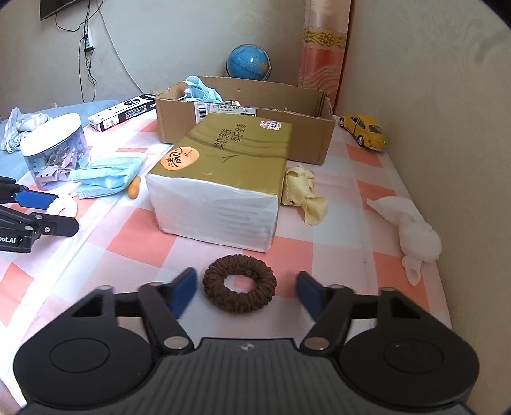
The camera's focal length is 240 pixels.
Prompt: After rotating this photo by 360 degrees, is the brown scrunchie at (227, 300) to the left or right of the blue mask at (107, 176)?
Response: right

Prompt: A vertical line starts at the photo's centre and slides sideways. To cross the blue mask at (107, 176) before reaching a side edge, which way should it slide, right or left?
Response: left

